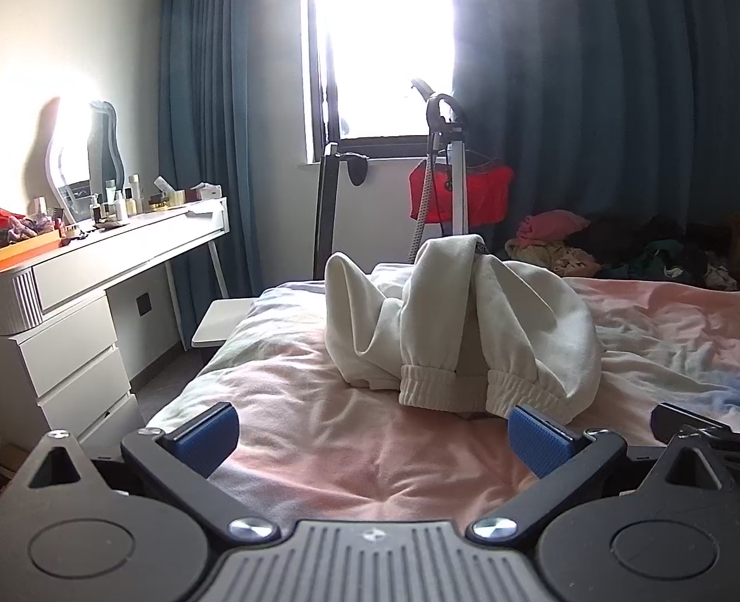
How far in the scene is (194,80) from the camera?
1642 mm

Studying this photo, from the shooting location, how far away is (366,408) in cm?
42.5

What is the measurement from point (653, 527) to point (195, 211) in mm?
1678

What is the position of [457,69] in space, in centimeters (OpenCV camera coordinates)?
(35.0, -93.7, 147.4)

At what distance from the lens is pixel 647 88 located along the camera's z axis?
1315mm

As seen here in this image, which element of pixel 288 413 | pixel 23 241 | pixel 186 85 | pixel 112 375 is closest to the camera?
pixel 288 413

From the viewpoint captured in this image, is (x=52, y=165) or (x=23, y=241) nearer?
(x=23, y=241)

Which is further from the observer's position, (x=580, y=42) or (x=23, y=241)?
(x=580, y=42)

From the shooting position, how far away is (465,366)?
16.36 inches

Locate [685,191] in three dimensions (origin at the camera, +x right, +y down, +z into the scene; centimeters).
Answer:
(138.2, -48.5, 139.9)

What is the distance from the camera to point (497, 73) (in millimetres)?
1445

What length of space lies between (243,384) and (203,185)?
1.473 metres

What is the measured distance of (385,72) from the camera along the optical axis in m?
1.708

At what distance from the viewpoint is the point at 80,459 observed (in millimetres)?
71

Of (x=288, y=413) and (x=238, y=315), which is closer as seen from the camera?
(x=288, y=413)

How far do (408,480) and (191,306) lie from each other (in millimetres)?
1897

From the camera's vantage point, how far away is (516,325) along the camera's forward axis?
39.6cm

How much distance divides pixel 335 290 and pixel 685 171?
1753 mm

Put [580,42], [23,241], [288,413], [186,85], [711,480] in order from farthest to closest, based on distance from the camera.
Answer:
[186,85] → [580,42] → [23,241] → [288,413] → [711,480]

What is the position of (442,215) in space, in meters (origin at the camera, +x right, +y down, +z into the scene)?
(0.240, -0.283, 1.349)

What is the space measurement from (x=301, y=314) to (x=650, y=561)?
0.595 metres

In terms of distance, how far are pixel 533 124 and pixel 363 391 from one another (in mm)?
1480

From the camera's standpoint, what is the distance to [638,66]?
1.294 metres
